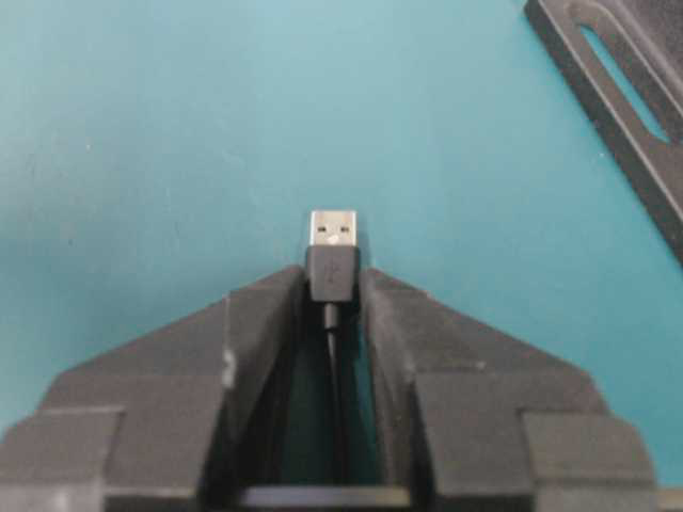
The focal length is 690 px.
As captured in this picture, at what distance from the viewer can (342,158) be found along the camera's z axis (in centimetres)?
17.9

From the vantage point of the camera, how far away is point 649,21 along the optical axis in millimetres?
220

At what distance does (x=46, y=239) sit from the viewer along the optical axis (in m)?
0.150

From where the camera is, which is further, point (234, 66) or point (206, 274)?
point (234, 66)

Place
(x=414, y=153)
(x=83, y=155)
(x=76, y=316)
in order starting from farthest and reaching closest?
1. (x=414, y=153)
2. (x=83, y=155)
3. (x=76, y=316)

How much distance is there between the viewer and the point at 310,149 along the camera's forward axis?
178mm

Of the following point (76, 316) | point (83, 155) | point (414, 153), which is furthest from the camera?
point (414, 153)

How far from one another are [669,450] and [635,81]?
0.113 meters

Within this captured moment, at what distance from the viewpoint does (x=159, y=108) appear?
6.88 inches

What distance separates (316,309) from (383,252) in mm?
21

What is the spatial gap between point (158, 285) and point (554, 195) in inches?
4.19

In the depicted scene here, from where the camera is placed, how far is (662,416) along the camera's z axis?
0.159 metres

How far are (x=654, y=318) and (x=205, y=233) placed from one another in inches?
4.42

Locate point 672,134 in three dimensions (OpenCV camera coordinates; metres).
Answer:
(0.096, -0.037, 0.198)

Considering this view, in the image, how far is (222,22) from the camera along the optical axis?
0.195 meters

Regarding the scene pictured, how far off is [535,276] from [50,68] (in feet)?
0.432

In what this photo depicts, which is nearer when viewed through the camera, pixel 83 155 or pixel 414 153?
pixel 83 155

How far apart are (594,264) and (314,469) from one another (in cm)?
8.8

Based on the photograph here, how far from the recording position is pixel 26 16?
18.2 cm

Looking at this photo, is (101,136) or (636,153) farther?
(636,153)

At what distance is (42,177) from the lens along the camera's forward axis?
157mm

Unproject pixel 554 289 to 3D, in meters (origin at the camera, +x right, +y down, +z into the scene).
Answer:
(0.054, 0.006, 0.171)

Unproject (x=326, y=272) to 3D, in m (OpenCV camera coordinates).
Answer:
(-0.002, 0.002, 0.163)
